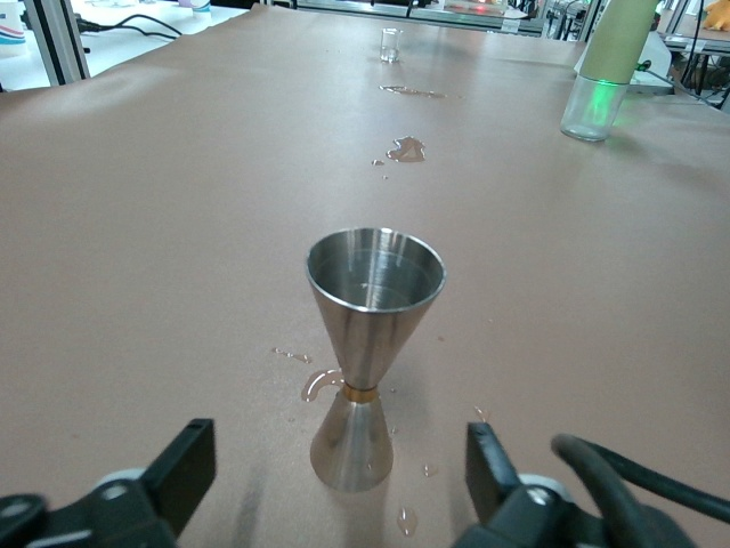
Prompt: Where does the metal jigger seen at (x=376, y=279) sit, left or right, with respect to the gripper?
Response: right

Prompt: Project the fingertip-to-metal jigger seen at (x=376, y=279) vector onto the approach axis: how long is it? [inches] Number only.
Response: 0.6

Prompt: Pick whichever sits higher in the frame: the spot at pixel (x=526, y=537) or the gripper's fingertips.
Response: the gripper's fingertips

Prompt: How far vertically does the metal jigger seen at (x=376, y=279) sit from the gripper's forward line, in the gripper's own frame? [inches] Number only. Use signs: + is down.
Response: -2.4

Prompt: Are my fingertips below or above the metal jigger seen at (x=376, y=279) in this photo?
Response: below

